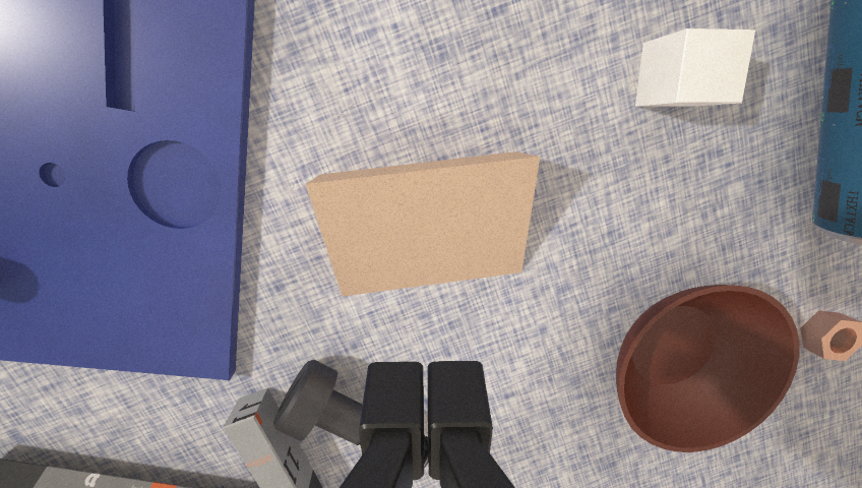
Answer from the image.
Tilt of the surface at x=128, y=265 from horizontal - 0°
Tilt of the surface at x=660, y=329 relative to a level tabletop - 0°
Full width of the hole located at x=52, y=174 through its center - 1cm
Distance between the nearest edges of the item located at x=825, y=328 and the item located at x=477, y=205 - 18cm
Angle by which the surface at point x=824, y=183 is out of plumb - 21°
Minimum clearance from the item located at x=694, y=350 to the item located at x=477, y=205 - 6cm
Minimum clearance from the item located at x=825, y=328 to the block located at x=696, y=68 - 16cm
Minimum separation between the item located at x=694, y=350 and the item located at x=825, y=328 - 4cm
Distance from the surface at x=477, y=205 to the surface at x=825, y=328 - 23cm
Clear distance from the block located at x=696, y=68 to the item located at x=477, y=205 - 6cm
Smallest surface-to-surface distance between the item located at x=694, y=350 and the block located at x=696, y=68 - 9cm
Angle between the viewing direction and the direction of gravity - 16°
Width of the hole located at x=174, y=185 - 4cm
